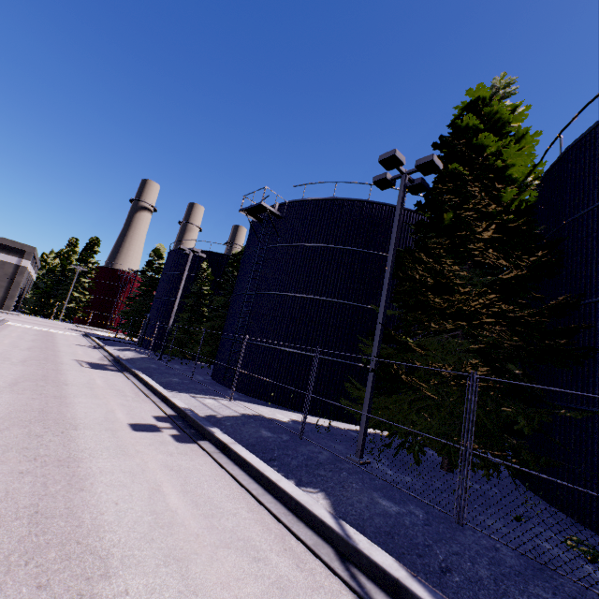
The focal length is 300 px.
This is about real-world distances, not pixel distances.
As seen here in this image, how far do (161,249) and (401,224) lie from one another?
38789 millimetres

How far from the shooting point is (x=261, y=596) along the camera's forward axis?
3.47m

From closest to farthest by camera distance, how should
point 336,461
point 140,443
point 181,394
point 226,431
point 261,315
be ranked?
point 140,443 < point 336,461 < point 226,431 < point 181,394 < point 261,315

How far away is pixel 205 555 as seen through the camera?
3928 millimetres

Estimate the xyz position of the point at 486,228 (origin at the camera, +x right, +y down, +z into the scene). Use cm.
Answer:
(629, -238, 1009)

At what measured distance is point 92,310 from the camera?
58.6 meters

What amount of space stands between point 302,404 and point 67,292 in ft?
193

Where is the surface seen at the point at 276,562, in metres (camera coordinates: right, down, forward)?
(-0.31, 3.59, 4.10)

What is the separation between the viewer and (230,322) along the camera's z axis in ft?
67.4

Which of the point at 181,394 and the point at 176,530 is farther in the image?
the point at 181,394

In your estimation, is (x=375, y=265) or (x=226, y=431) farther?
(x=375, y=265)

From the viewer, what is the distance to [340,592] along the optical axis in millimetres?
3791

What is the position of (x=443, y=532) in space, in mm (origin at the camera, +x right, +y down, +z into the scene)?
(2758, 4465, 5750)

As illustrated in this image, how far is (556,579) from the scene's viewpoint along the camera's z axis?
16.3 ft

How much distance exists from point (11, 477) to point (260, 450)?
5498 millimetres

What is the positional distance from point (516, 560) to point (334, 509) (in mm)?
3240

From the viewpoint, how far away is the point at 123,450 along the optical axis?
257 inches

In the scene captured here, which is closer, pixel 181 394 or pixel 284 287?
pixel 181 394

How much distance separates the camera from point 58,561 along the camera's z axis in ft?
11.0

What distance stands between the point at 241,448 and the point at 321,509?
113 inches

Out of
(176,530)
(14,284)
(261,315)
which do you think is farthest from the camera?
(14,284)

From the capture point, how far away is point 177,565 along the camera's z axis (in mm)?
3652

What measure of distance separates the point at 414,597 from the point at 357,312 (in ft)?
42.2
